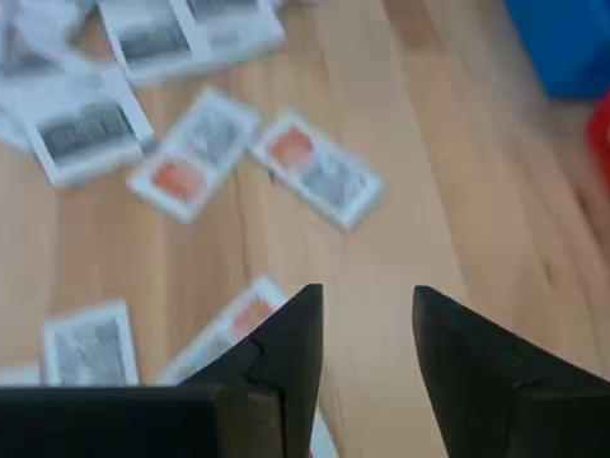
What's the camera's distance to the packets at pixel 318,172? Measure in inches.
Roughly 8.0 in.
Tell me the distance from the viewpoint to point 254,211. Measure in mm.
The camera is 192 mm from point 254,211.
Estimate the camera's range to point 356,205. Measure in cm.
19.7 cm or so.
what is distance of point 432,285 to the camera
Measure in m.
Maybe 0.186 m.
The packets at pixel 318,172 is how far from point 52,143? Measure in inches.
I'd say 4.8 in.
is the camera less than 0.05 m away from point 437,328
No.
